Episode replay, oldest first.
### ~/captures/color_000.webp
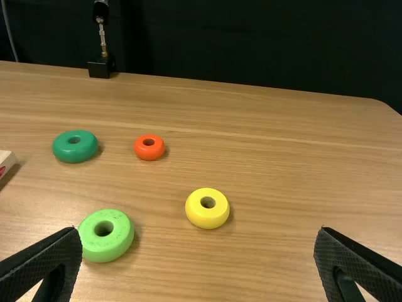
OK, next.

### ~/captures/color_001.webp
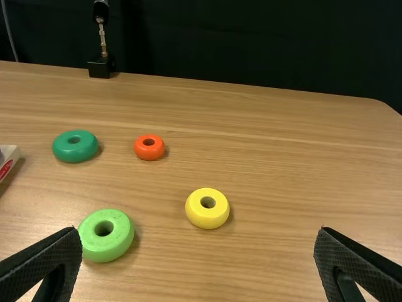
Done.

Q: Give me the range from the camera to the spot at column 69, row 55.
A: 26.7 inches
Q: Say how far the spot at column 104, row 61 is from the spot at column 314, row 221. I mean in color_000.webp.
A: 20.6 inches
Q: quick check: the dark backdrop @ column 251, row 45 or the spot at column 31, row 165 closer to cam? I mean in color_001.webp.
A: the spot at column 31, row 165
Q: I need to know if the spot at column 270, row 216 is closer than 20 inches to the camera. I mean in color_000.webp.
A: yes
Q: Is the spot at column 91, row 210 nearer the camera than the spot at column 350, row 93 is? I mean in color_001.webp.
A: yes
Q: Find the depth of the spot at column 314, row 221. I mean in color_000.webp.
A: 11.3 inches
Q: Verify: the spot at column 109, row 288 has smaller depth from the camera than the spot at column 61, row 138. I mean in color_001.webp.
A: yes
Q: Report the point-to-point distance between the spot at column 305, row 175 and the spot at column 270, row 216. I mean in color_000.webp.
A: 4.1 inches
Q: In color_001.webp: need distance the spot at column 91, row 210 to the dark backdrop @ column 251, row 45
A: 22.3 inches
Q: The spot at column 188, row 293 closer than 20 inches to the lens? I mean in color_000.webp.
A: yes
